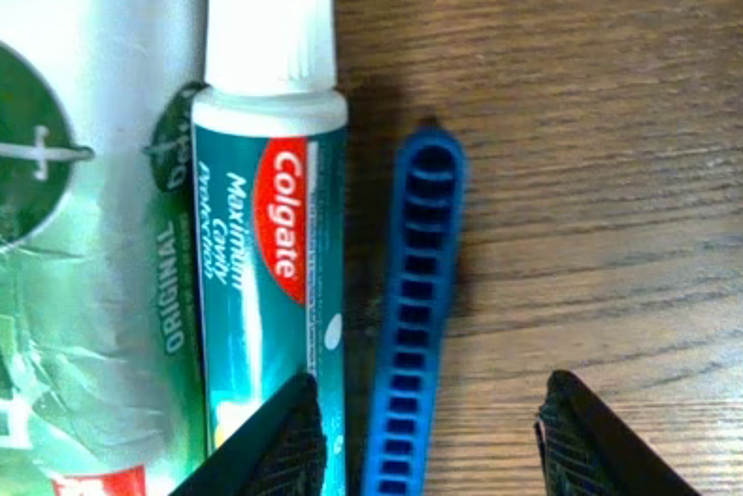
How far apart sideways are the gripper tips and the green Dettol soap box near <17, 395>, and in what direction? Roughly 57 mm to the left.
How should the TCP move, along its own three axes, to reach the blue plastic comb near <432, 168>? Roughly 0 mm to the right, 31 mm up and 21 mm forward.
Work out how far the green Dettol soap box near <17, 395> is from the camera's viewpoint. Approximately 84 mm.
